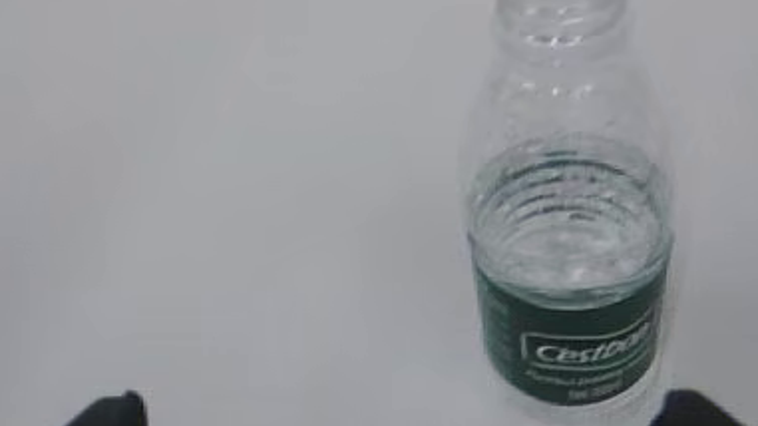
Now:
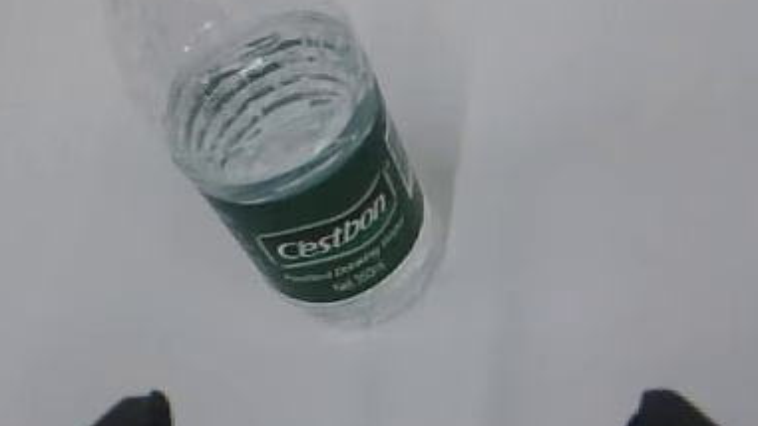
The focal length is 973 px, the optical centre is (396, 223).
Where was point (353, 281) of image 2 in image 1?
[588, 393]
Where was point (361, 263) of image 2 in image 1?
[603, 379]
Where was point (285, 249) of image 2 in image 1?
[544, 351]
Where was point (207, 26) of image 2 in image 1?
[564, 151]
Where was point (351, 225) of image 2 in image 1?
[614, 345]
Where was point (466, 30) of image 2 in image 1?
[696, 172]
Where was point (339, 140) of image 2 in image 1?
[632, 271]
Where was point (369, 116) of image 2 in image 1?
[659, 254]
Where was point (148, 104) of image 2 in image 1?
[478, 201]
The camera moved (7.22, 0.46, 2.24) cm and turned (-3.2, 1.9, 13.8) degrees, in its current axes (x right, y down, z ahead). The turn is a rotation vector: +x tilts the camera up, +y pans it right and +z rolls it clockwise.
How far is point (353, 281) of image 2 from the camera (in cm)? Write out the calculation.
In image 1: (588, 393)
Lens distortion: small
With the camera's turn undone = (588, 393) rotated by (3.2, -1.9, -13.8) degrees = (582, 291)
Parallax in x = 582 - 353 = 229 px
Pixels from centre = 582 - 396 = 186 px
Depth = (focal length · move right - pixels from centre · move ahead) / parallax = (973 · 7.22 - 186 · 2.24) / 229 = (7025.06 - 416.64) / 229 = 6608.42 / 229 = 28.9 cm
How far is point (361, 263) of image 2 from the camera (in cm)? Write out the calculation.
In image 1: (603, 379)
Lens distortion: small
With the camera's turn undone = (603, 379) rotated by (3.2, -1.9, -13.8) degrees = (593, 274)
Parallax in x = 593 - 361 = 232 px
Pixels from centre = 593 - 396 = 197 px
Depth = (focal length · move right - pixels from centre · move ahead) / parallax = (973 · 7.22 - 197 · 2.24) / 232 = (7025.06 - 441.28) / 232 = 6583.78 / 232 = 28.4 cm
